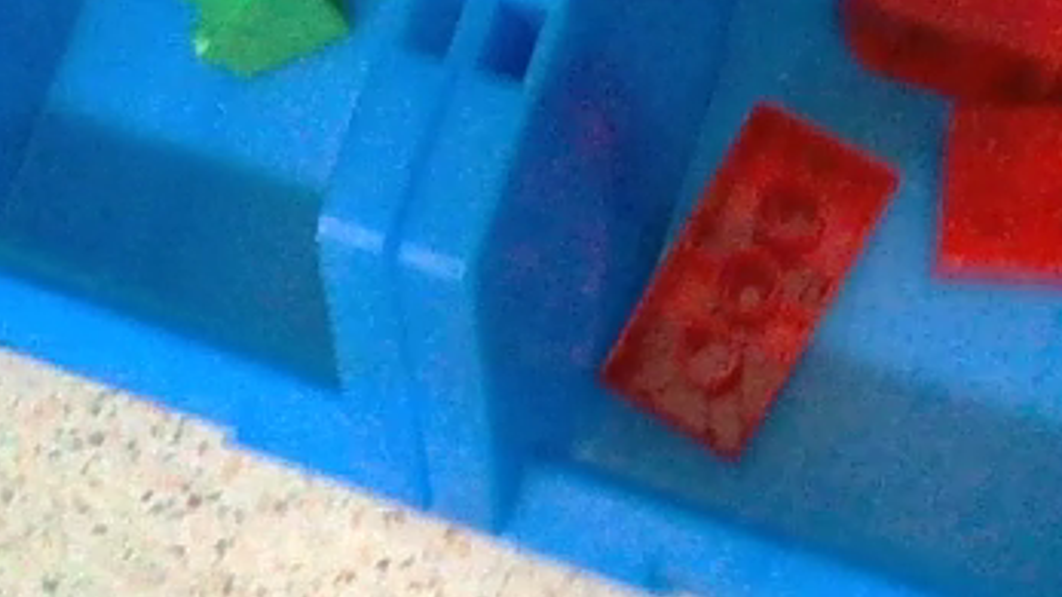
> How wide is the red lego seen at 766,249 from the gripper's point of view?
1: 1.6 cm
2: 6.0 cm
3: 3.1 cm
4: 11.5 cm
3
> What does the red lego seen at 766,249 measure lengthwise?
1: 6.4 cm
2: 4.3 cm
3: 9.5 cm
1
